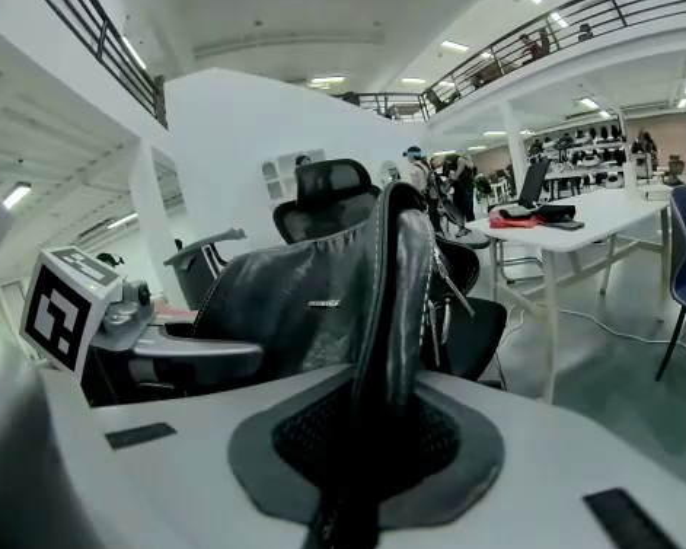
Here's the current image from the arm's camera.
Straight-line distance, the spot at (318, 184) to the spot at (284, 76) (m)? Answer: about 5.600 m
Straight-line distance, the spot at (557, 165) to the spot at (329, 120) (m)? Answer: about 3.848 m
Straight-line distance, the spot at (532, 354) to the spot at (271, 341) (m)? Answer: about 1.336 m
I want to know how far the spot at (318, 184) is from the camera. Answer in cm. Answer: about 82.7 cm
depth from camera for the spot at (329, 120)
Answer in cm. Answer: about 276.7 cm
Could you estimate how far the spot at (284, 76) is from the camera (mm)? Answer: about 4092 mm
